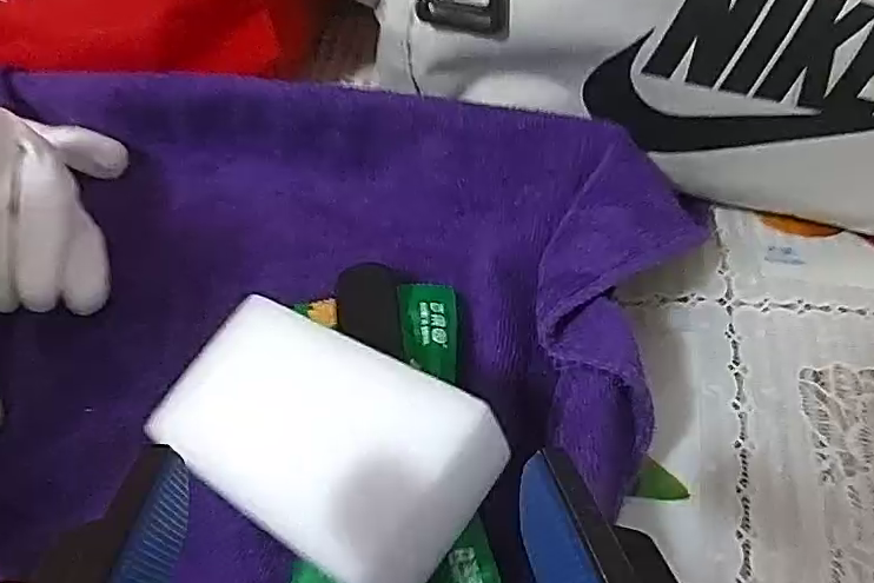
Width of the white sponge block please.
50 mm wide.
